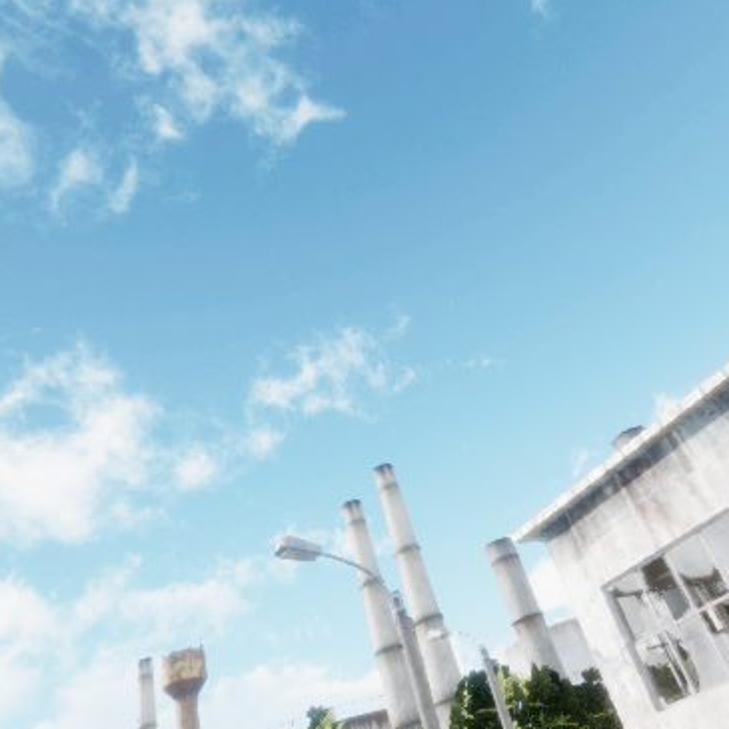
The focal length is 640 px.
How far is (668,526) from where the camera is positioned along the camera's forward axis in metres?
12.7

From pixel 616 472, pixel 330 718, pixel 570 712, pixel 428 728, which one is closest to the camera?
pixel 428 728

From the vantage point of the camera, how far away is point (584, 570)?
47.5ft

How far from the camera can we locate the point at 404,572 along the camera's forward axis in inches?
2180

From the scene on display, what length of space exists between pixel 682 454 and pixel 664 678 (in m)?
23.0

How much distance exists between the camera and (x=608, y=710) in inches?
1700

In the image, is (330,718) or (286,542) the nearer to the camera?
(286,542)

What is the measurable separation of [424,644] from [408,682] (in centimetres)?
647

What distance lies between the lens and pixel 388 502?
59.2 meters

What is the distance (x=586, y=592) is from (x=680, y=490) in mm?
3503

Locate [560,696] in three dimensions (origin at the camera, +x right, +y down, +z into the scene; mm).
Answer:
(9264, 15496, 29009)

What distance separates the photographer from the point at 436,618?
52654 millimetres

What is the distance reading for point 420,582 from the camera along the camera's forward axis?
54.4 meters

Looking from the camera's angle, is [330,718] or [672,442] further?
[330,718]

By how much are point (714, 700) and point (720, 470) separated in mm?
4316

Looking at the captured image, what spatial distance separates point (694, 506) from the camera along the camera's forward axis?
40.3 feet

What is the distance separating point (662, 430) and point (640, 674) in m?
5.18

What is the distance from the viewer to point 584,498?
1471 cm

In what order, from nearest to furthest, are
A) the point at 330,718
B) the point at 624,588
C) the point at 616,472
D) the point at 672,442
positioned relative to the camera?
1. the point at 672,442
2. the point at 616,472
3. the point at 624,588
4. the point at 330,718

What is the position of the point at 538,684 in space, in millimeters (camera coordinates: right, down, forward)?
(8490, 15378, 29970)

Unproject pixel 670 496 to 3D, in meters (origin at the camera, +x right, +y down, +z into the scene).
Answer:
(6.44, 2.79, 12.76)

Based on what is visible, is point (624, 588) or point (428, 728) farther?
point (624, 588)

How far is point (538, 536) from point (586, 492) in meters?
2.30
